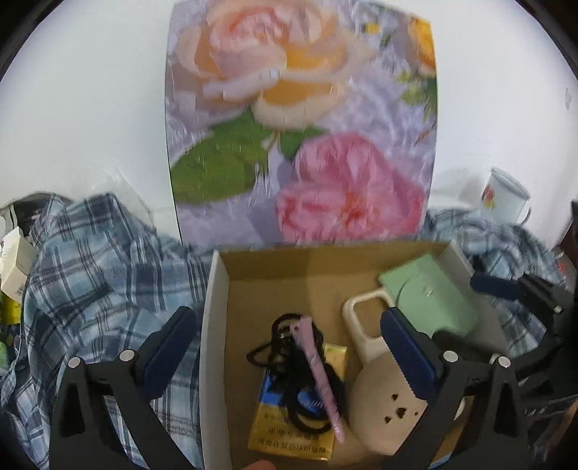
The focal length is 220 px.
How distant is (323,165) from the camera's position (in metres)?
0.209

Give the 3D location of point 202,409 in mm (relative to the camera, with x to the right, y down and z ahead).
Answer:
(-48, 93, 92)

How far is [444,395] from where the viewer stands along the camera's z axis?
0.045 m

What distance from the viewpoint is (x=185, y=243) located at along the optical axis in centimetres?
22.2

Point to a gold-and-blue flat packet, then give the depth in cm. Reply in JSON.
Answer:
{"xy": [289, 430], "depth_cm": 10.2}

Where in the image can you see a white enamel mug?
(506,199)

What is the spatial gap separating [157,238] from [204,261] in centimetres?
7.4

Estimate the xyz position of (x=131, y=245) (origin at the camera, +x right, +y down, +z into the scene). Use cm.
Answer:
(-16.7, 0.2, 19.3)

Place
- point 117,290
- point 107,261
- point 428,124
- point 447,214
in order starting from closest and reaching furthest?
point 117,290
point 107,261
point 428,124
point 447,214

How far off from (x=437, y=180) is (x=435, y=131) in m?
0.204

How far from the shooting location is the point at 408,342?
0.078 metres

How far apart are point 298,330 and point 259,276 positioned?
7.7 cm

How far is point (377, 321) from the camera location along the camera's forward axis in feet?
0.567

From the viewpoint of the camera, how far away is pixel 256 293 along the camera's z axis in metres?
0.191

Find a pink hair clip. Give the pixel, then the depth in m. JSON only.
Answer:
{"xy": [318, 372], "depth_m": 0.116}

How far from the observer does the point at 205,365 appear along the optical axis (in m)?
0.112

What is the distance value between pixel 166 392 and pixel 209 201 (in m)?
0.183

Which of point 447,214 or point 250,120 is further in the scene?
point 447,214

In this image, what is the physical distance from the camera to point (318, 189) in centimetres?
22.0

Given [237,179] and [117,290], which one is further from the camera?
[237,179]
